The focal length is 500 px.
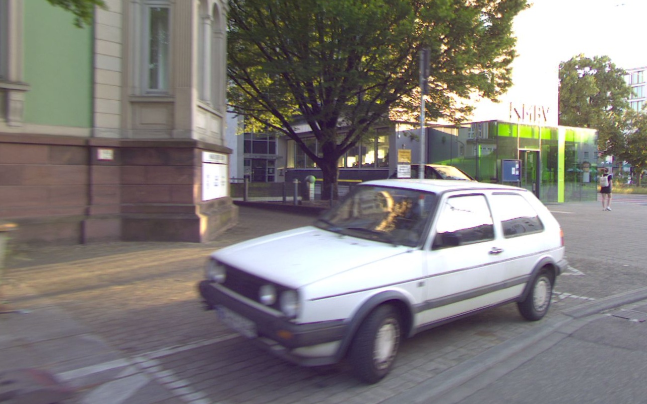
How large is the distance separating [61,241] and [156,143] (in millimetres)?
2193

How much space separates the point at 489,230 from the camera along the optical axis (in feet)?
15.7

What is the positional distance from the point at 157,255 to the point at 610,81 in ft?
216

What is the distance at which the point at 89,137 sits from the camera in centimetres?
898

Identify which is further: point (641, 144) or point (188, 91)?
point (641, 144)

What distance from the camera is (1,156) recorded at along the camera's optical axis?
8.20 meters

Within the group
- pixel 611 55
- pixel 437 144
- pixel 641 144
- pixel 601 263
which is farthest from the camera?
pixel 611 55

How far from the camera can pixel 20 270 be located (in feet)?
22.1

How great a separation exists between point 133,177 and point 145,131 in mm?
840

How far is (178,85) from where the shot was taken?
9.34 m

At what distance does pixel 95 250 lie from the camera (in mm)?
8223

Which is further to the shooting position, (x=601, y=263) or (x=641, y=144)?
(x=641, y=144)

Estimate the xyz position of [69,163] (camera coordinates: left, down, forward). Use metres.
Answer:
(4.32, -0.64, 8.88)

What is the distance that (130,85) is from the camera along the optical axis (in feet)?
30.8

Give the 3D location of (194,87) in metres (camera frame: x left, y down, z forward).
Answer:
(2.39, -2.08, 9.49)

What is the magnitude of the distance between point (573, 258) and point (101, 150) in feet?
27.9

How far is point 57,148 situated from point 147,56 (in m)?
2.31

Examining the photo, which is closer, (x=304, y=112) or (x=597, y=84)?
(x=304, y=112)

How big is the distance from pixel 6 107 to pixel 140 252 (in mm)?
3078

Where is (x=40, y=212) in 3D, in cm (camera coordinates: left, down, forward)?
(460, 15, 858)

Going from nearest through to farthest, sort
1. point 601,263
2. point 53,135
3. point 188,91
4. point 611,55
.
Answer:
point 601,263 < point 53,135 < point 188,91 < point 611,55

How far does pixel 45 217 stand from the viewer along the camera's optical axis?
28.2 ft

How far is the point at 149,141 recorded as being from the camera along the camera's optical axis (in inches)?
366
